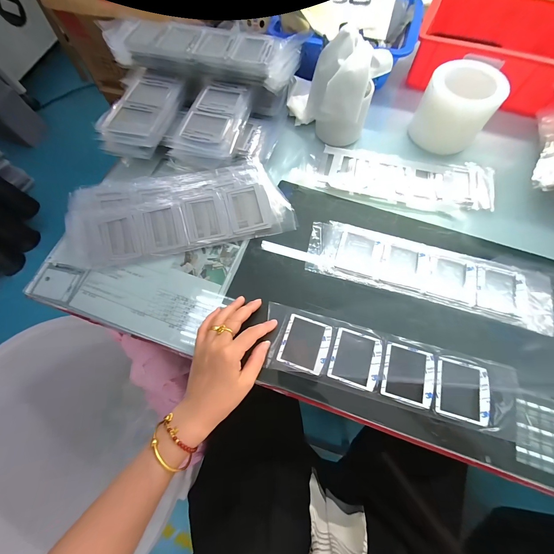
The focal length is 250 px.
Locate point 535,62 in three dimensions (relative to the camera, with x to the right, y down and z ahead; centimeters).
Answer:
(43.0, -35.8, 41.7)

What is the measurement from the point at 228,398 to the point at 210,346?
0.061m

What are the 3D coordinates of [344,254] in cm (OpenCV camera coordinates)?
(10.2, -3.5, 37.9)

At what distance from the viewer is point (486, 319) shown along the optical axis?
33.5cm

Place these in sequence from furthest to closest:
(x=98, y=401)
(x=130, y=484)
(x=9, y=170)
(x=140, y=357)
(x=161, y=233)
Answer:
(x=9, y=170) > (x=98, y=401) > (x=140, y=357) > (x=161, y=233) > (x=130, y=484)

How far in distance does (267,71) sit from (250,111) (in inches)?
2.53

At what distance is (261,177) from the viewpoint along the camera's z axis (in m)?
0.410

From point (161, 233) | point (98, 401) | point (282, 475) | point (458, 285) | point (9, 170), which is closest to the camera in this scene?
point (458, 285)

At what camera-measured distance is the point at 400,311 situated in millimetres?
349

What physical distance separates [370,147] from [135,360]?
0.663m

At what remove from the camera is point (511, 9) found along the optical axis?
494mm

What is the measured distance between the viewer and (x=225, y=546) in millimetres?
369

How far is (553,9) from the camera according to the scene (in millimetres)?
471

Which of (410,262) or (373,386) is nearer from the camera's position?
(373,386)

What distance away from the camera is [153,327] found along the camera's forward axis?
0.358 m

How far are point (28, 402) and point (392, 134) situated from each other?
1.009 m

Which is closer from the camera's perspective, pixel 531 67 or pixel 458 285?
pixel 458 285

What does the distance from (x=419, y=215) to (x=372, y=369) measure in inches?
10.17

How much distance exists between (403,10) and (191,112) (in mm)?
463

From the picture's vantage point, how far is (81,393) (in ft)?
2.331

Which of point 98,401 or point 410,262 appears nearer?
point 410,262

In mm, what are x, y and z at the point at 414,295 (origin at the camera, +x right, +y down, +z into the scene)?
(191, 26, 348)

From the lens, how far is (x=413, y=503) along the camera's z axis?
423 mm
